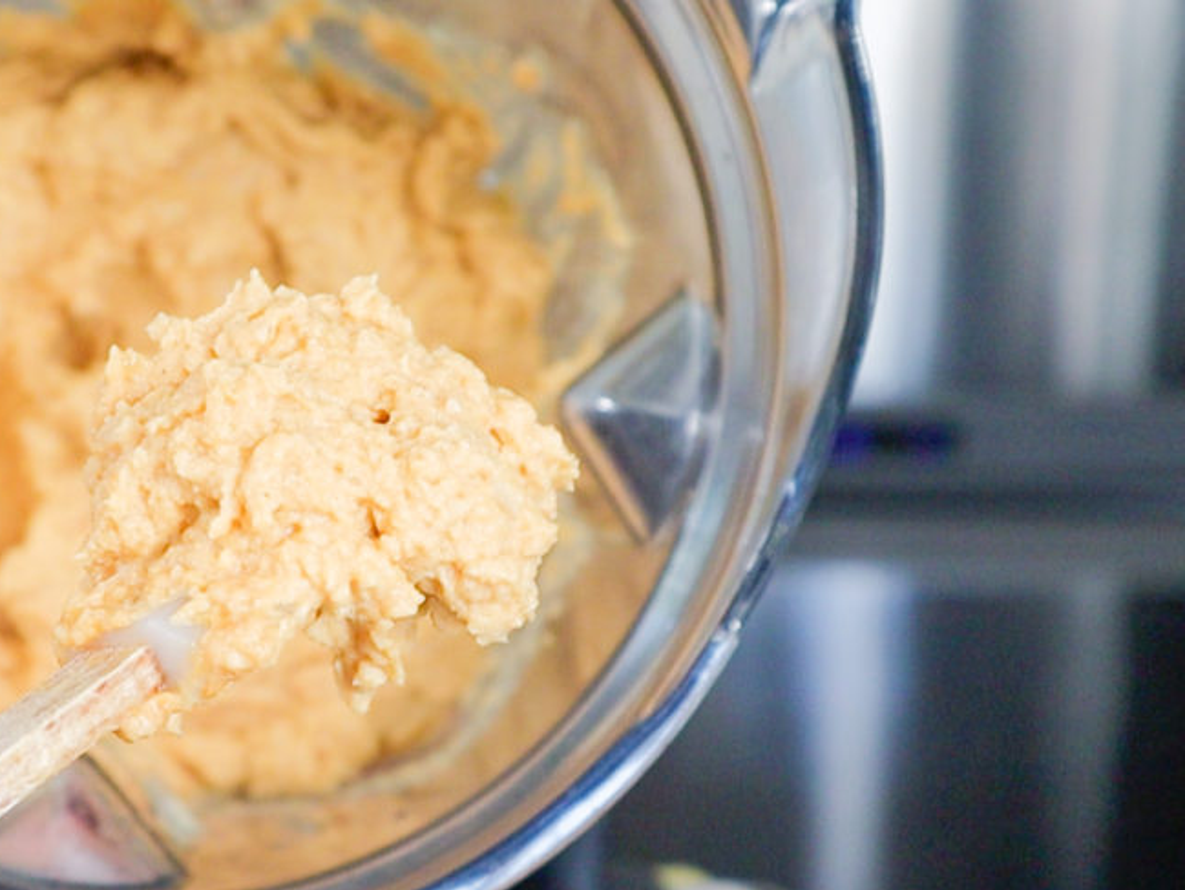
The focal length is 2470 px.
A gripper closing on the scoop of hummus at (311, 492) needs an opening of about 2.4 inches.
